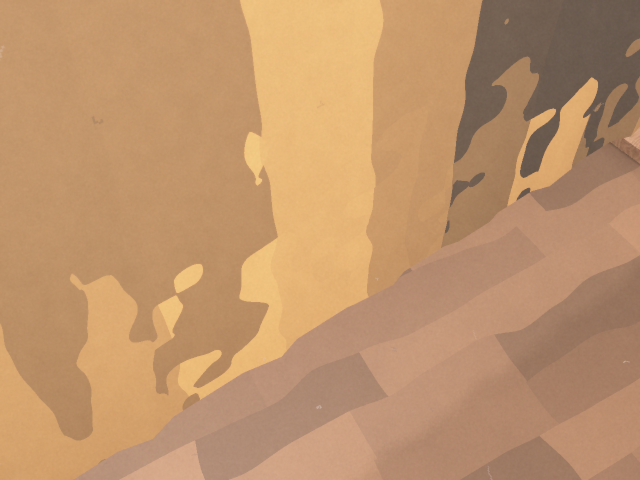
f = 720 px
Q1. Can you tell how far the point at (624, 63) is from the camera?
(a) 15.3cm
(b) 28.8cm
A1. (b)

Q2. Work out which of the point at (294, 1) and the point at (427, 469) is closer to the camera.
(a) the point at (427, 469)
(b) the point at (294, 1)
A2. (b)

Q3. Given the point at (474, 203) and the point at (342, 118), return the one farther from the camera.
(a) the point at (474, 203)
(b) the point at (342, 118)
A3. (a)

